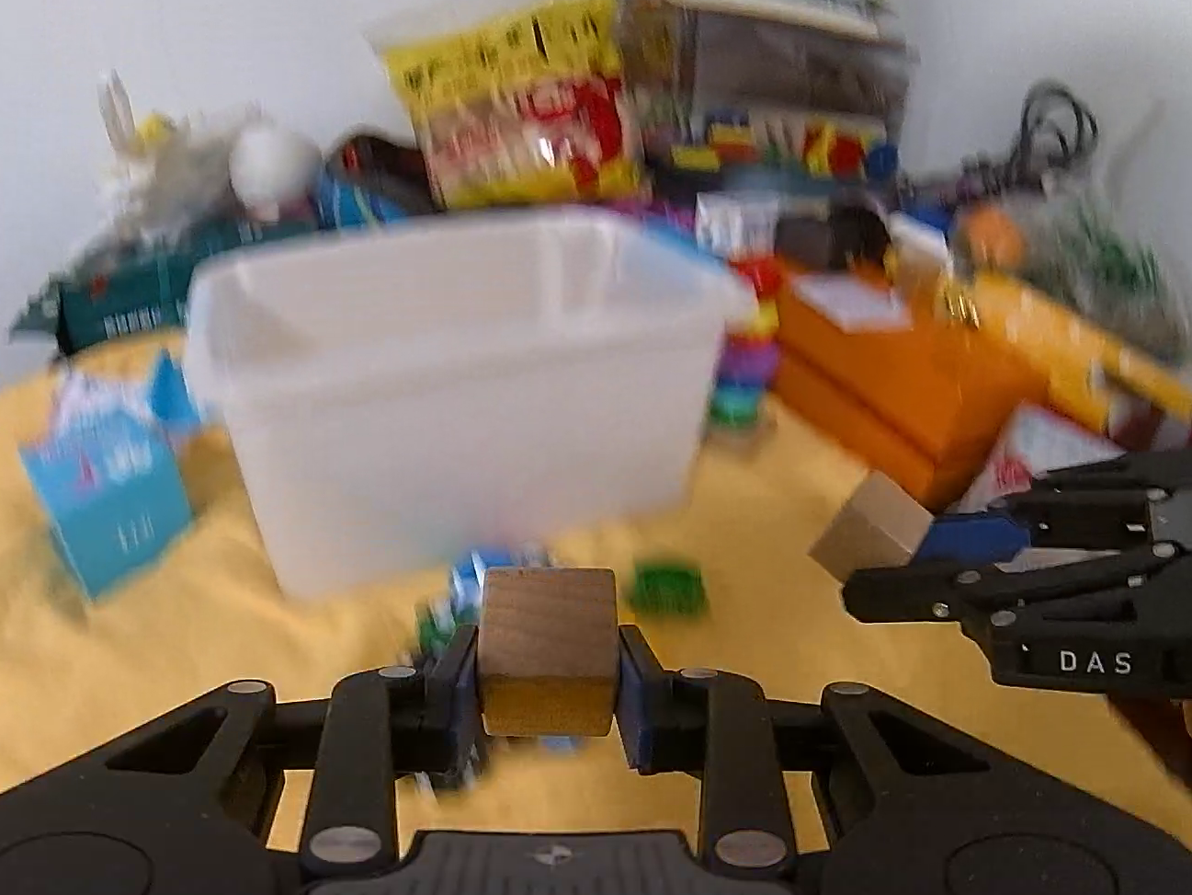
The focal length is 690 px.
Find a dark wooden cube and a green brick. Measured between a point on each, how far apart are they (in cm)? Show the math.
Dark wooden cube: pixel (547, 648), depth ≈ 13.8 cm
Green brick: pixel (666, 588), depth ≈ 34.5 cm
Offset across the image ≈ 6.4 cm
Depth offset = 34.5 − 13.8 = 20.7 cm
Distance = √(offset across the image² + depth offset²) = √(6.4² + 20.7²) = 21.7 cm
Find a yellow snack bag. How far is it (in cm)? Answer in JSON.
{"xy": [519, 101], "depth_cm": 60.0}
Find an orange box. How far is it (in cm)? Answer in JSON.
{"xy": [895, 376], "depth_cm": 41.5}
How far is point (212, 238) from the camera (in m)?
0.576
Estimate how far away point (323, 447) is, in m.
0.283
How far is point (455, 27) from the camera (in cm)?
62.5
